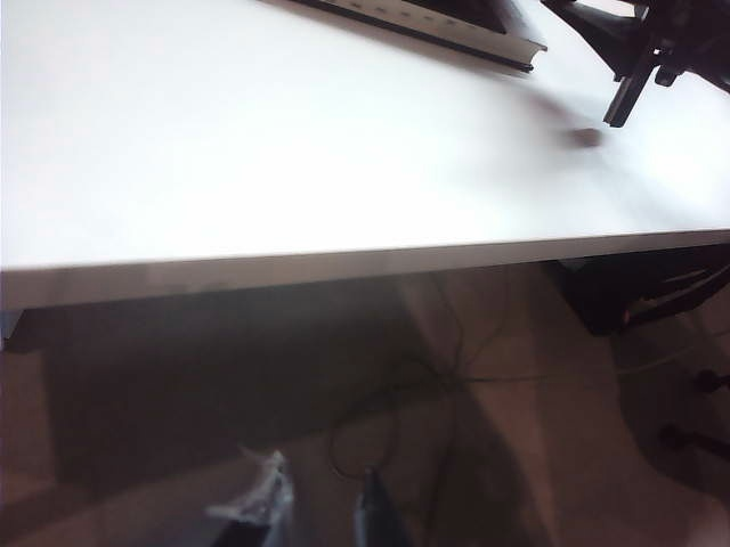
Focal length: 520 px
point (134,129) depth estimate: 0.21 m
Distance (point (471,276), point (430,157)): 1.12 m
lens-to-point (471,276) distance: 1.39 m
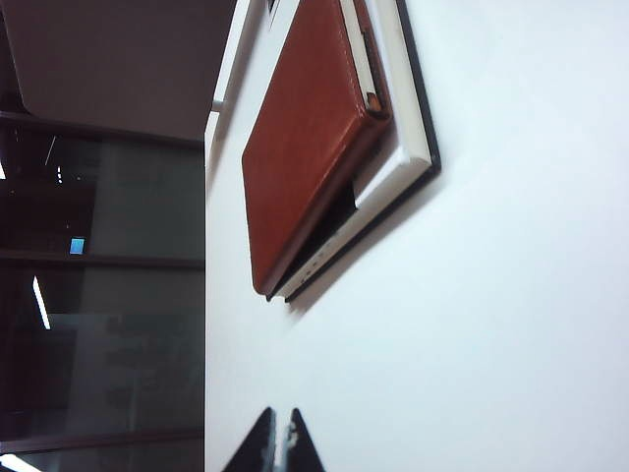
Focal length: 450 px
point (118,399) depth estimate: 2.59 m
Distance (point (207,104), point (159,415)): 2.30 m
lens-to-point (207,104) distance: 0.87 m
